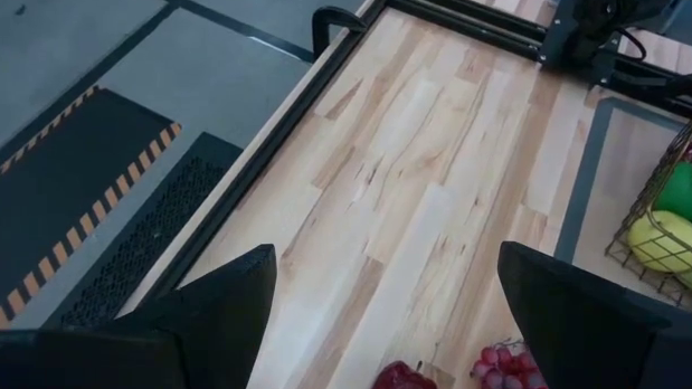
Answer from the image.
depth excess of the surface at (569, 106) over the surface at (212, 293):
54.3 cm
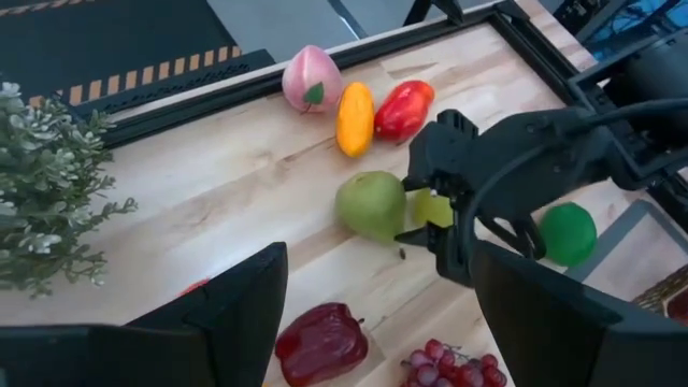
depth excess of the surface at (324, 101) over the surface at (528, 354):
36.4 cm
